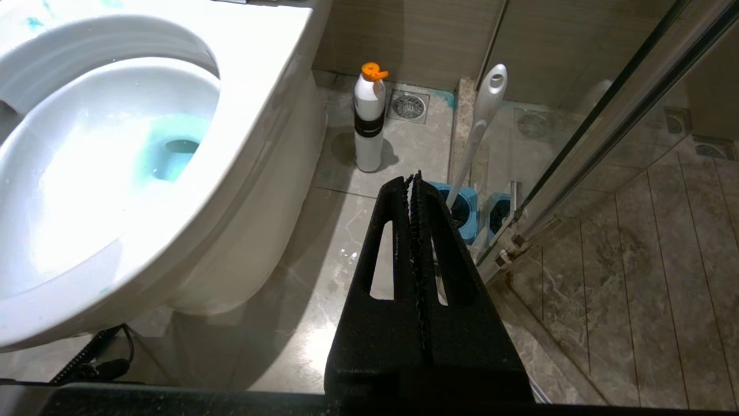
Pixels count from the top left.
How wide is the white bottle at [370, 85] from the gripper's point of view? Approximately 5.7 cm
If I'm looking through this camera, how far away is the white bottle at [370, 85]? Approximately 65.9 cm
